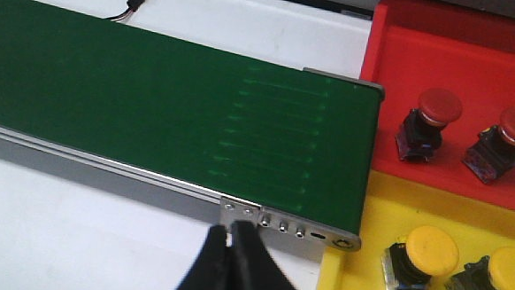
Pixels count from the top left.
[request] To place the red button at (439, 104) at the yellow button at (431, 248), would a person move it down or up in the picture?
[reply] Down.
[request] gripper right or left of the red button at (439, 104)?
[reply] Left.
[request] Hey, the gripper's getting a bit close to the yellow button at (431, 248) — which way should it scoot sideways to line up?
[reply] Right.
